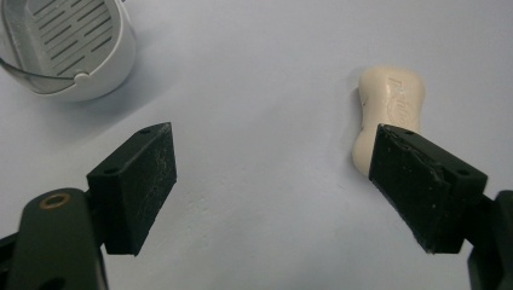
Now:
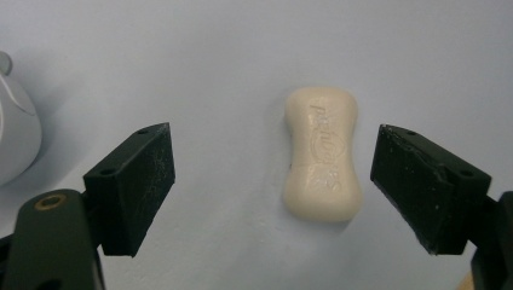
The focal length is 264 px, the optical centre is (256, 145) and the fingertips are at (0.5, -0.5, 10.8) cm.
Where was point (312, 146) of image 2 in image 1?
[389, 110]
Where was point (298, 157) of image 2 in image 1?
[372, 120]
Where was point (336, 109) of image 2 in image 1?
[411, 84]
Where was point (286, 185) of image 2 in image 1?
[356, 144]
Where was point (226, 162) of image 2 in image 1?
[297, 121]
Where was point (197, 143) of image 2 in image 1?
[272, 100]
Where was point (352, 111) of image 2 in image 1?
[422, 90]
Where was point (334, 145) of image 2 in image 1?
[408, 113]
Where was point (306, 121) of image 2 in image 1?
[384, 90]
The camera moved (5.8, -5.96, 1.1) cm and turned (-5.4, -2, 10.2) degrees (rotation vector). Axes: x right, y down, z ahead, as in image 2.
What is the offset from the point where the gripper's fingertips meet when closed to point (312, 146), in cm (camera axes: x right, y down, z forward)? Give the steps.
Same point in image 1: (389, 110)
Lens distortion: small
Corrected for the turn = (389, 110) rotated by (5.4, 2, -10.2) degrees = (393, 59)
Parallax in y = 59 − 146 = -87 px
Pixels from centre = 59 − 145 = -86 px
Depth = (focal length × move down − pixels from centre × move ahead) ÷ parallax = (264 × (-5.96) − (-86) × 1.1) ÷ (-87) = (-1573.44 − (-94.6)) ÷ (-87) = -1478.84 ÷ (-87) = 17.0 cm
Right of the camera = (x − centre x) × depth ÷ focal length = (312 − 256) × 17.0 ÷ 264 = 3.6 cm
Down from the camera = (y − centre y) × depth ÷ focal length = (146 − 145) × 17.0 ÷ 264 = 0.1 cm
Offset = (right, down, depth) − fingertips = (3.6, 0.1, 17.0) − (0.5, -0.5, 10.8) = (3.1, 0.6, 6.2) cm
Between the fingers? no
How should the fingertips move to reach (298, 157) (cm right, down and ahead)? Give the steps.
Same point in image 1: (372, 120)
Lens distortion: small
Corrected for the turn = (372, 120) rotated by (5.4, 2, -10.2) degrees = (376, 72)
Parallax in y = 72 − 157 = -85 px
Pixels from centre = 72 − 145 = -73 px
Depth = (focal length × move down − pixels from centre × move ahead) ÷ parallax = (264 × (-5.96) − (-73) × 1.1) ÷ (-85) = (-1573.44 − (-80.3)) ÷ (-85) = -1493.14 ÷ (-85) = 17.6 cm
Right of the camera = (x − centre x) × depth ÷ focal length = (298 − 256) × 17.6 ÷ 264 = 2.8 cm
Down from the camera = (y − centre y) × depth ÷ focal length = (157 − 145) × 17.6 ÷ 264 = 0.8 cm
Offset = (right, down, depth) − fingertips = (2.8, 0.8, 17.6) − (0.5, -0.5, 10.8) = (2.3, 1.3, 6.8) cm
Between the fingers? no
